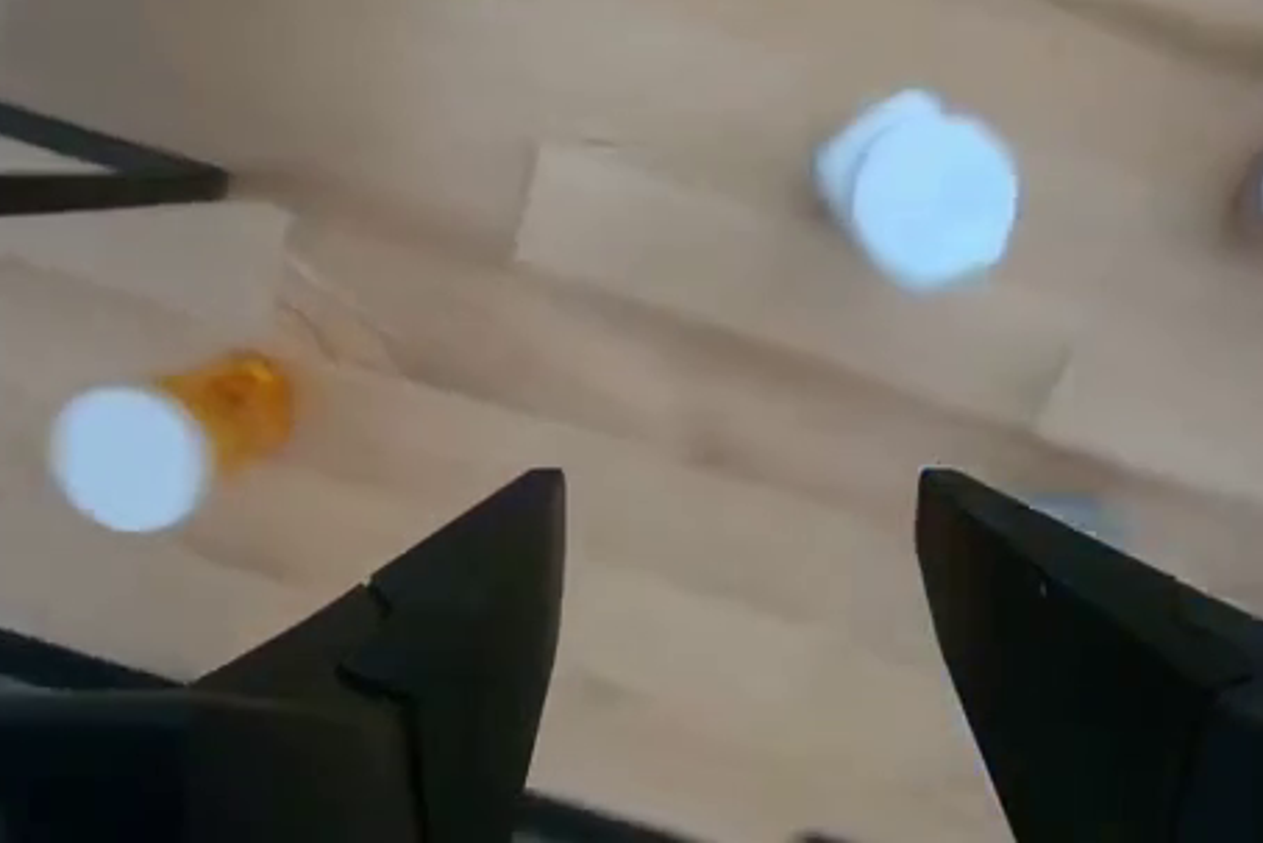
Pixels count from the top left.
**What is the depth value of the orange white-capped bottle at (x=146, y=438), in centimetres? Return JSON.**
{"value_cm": 26.2}

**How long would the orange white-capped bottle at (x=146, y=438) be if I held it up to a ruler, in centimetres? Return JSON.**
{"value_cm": 7.6}

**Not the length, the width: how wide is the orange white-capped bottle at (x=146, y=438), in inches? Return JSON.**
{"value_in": 1.6}

